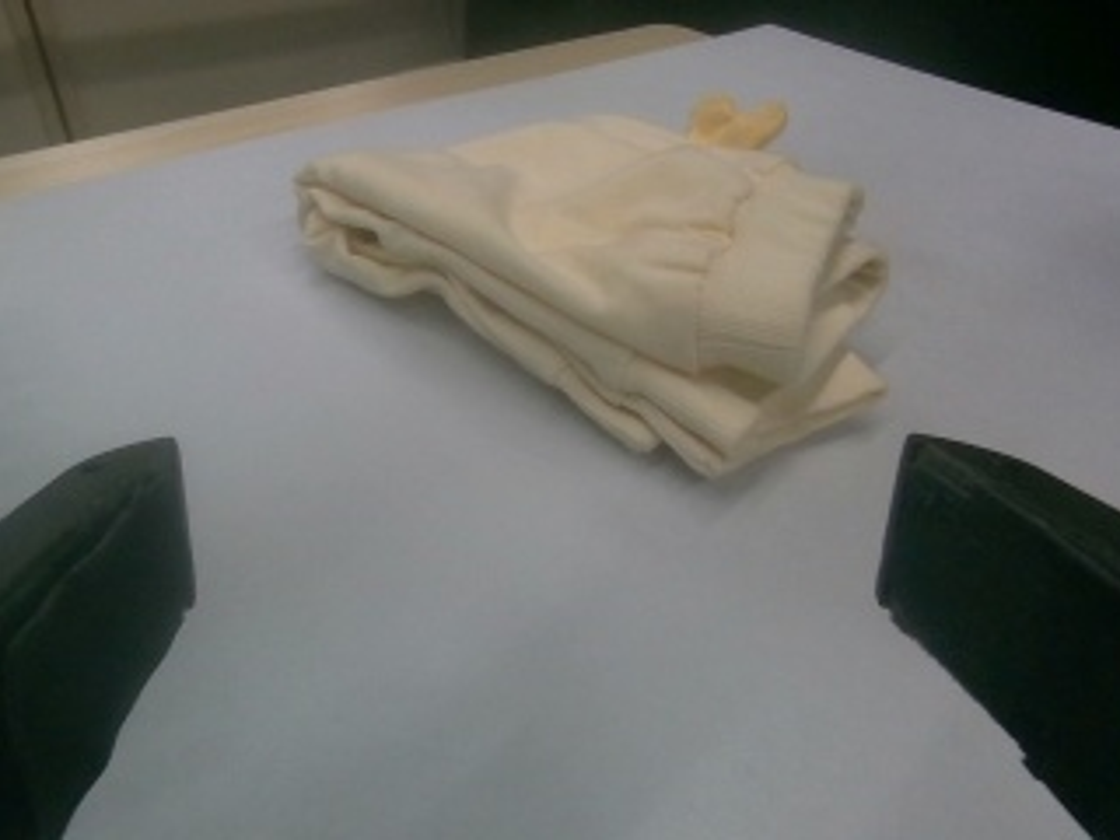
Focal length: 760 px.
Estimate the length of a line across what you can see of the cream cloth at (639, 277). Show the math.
True size ≈ 20.1 cm
Edges: (320, 160), (858, 358)
Size in pixels = √((858 − 320)² + (358 − 160)²) = 573 px
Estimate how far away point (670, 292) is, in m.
0.213
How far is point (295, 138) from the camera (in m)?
0.392
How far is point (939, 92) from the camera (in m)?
0.482
